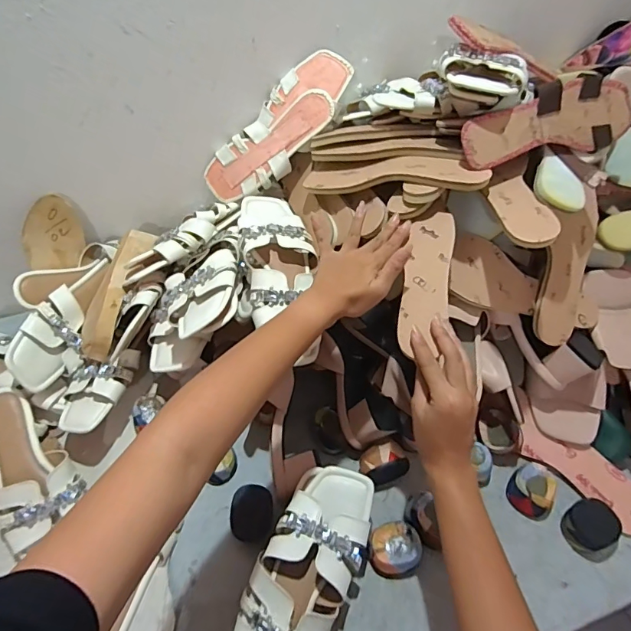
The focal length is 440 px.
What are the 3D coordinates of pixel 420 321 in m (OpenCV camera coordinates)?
(0.110, 0.004, 0.474)

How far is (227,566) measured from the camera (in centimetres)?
55.3

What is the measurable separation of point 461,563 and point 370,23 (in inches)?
26.16

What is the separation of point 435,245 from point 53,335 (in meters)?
0.52

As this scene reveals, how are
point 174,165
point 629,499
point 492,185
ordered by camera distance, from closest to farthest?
point 492,185 < point 629,499 < point 174,165

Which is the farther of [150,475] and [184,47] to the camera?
[184,47]

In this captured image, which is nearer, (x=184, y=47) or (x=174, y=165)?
(x=184, y=47)

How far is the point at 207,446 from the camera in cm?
33.4

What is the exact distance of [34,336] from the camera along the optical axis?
581mm

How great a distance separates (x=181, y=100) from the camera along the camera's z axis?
601mm

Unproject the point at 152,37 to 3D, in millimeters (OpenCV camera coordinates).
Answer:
(-206, -351, 524)

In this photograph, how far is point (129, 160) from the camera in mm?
656

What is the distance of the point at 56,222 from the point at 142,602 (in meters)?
0.51

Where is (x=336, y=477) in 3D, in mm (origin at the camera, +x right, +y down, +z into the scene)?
(24, 191, 550)

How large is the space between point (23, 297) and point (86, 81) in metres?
0.30

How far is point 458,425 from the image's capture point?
16.80 inches

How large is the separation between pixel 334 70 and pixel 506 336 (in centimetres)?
45.9

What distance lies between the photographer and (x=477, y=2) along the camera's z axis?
2.025ft

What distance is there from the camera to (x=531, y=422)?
64.9cm

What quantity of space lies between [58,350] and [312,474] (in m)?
0.38

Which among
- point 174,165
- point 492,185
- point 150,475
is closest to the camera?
point 150,475

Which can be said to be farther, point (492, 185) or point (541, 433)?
point (541, 433)

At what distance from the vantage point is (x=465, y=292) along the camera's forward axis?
1.876ft
